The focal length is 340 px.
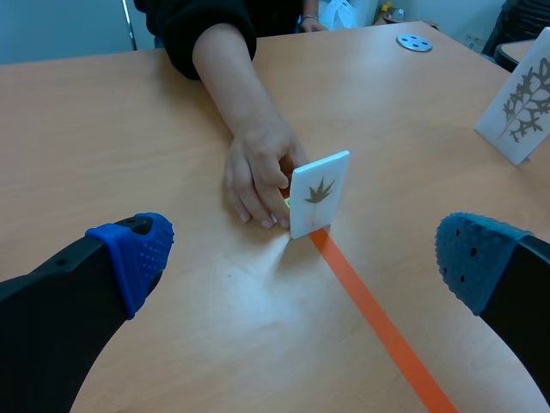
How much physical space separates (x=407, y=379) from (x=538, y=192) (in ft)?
1.107

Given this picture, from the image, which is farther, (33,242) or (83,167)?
(83,167)

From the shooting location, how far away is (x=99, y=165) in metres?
0.376

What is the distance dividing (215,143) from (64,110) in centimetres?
20.0

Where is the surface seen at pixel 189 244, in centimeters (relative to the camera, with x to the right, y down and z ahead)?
(-8.5, 3.0, 32.3)

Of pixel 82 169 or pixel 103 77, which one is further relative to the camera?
pixel 103 77

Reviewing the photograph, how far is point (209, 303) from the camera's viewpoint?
0.288 metres

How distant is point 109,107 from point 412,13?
2.801 m

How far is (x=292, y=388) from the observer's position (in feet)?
0.827

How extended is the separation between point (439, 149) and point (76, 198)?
460mm

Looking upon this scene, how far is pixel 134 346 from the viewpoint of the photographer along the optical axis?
10.19 inches

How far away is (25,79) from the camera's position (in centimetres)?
46.2

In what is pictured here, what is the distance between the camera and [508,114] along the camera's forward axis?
1.542ft

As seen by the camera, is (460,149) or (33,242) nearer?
(33,242)

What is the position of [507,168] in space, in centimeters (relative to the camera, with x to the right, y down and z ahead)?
(32.0, -6.3, 46.7)

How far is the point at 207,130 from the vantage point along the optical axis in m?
0.439

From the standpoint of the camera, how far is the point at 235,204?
350 millimetres

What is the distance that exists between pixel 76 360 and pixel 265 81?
52.3 cm

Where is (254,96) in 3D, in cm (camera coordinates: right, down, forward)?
(-2.7, -13.6, 39.3)

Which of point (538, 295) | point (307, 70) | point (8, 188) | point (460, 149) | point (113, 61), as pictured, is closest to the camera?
point (538, 295)

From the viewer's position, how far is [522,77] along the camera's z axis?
44.2 centimetres

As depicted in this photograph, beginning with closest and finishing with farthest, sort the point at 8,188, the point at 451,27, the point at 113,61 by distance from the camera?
the point at 8,188 → the point at 113,61 → the point at 451,27

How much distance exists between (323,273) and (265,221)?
0.077 meters
